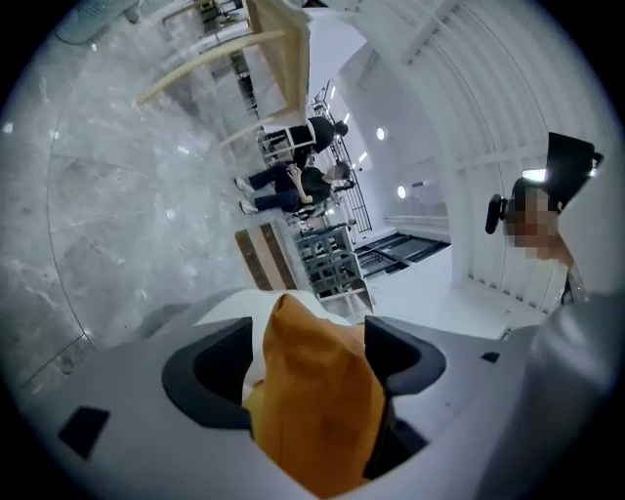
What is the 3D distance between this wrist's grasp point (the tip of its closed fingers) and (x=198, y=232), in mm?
716

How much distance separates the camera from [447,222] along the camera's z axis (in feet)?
12.811

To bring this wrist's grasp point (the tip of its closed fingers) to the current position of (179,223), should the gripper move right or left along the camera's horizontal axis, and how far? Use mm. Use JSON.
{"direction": "left", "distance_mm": 536}

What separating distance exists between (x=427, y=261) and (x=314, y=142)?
3.494m

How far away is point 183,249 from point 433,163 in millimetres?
6915

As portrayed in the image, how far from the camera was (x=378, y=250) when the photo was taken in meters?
5.351

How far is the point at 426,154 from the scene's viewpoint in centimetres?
423.8

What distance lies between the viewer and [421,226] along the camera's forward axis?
5.262 metres

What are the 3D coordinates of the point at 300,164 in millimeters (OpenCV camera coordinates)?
(-163, -1228, 2018)

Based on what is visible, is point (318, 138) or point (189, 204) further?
point (318, 138)

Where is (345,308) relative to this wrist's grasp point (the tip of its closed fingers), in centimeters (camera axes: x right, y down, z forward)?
(59.3, 102.8, 236.5)

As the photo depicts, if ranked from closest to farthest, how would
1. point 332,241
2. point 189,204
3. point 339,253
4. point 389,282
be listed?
point 189,204
point 339,253
point 332,241
point 389,282

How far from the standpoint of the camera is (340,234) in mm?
2224

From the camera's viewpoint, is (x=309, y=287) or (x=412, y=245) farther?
(x=412, y=245)

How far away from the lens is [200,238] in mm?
585

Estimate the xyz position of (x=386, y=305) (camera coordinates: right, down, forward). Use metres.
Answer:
(1.318, 1.022, 2.341)

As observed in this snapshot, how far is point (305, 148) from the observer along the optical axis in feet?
5.685

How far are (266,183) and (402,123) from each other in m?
6.770

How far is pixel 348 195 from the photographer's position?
684.2 cm

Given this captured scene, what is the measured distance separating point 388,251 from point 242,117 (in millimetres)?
5376

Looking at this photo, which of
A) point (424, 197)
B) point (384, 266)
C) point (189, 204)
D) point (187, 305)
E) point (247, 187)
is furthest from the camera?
point (424, 197)

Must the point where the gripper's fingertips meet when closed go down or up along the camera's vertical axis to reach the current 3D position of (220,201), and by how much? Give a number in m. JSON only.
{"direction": "up", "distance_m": 0.357}

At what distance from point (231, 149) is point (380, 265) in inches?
182.87

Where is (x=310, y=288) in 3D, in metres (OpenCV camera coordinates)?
(-0.015, 0.502, 1.752)

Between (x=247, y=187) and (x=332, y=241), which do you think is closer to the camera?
(x=247, y=187)

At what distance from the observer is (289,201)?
1294mm

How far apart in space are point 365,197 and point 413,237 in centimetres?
297.1
